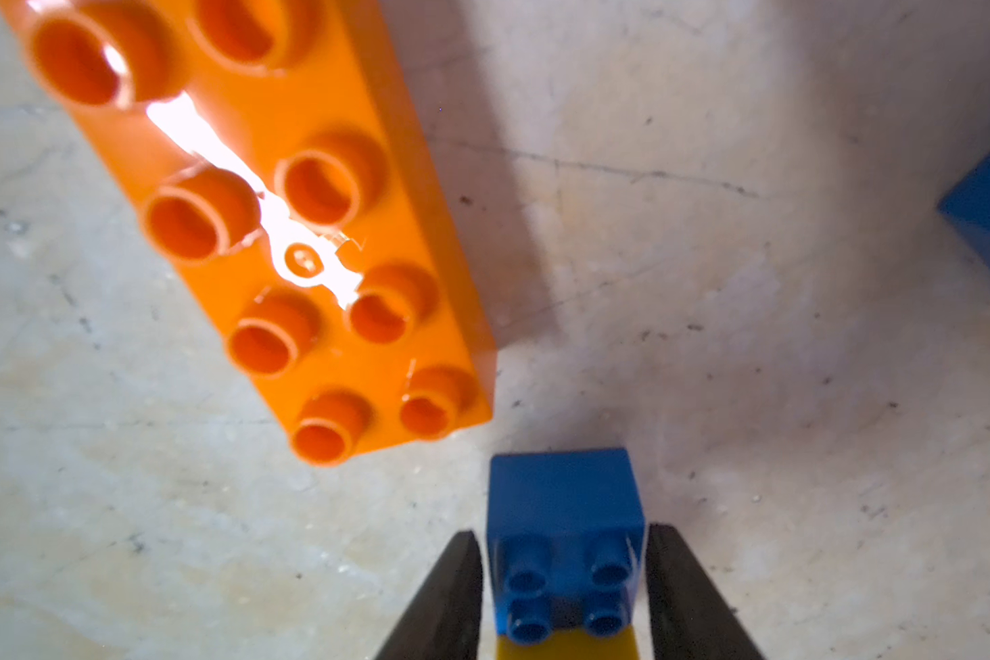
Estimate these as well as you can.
Q: With the gripper held still, toward which side of the image should the orange brick at x=210, y=49 be moved to come in line with it?
A: right
Q: With respect to the orange brick at x=210, y=49, what is the relative position of the small blue brick at x=566, y=519 along the camera's left/right, up/down and forward/back axes? Give it in centimeters.
A: right: 4 cm, down: 6 cm, forward: 4 cm
